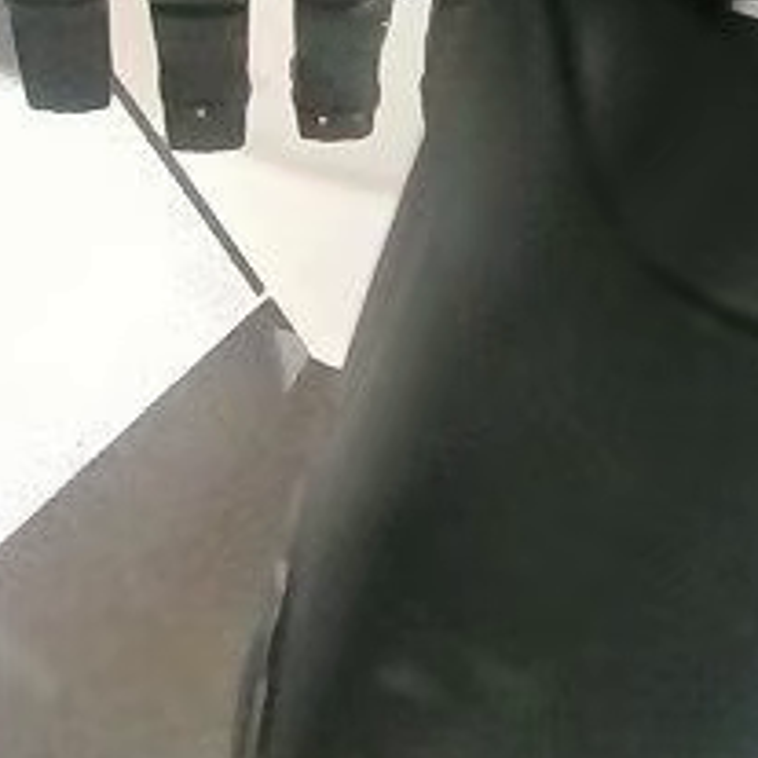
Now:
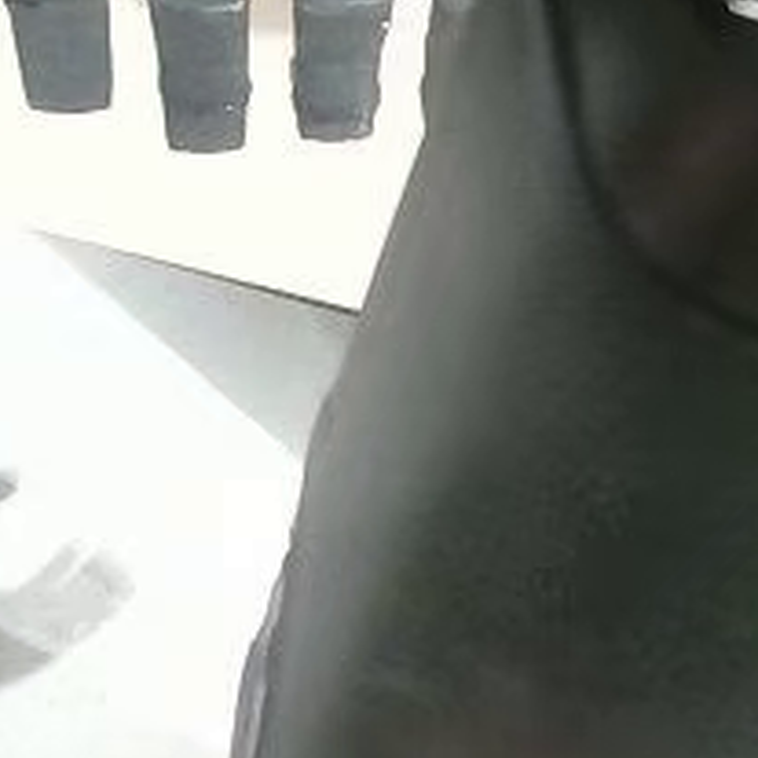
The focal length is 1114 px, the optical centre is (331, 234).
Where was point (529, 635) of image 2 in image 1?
on the gripper
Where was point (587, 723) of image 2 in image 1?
on the gripper
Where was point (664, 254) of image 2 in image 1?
on the gripper
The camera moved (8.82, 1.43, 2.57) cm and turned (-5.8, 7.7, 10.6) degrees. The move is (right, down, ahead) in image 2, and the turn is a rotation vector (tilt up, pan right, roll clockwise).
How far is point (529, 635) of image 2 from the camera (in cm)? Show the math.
Same point in image 1: it moves with the camera, so can't triangulate
Depth by eye ≈ 6.2 cm
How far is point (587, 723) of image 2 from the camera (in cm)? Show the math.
Same point in image 1: it moves with the camera, so can't triangulate
Depth by eye ≈ 6.4 cm
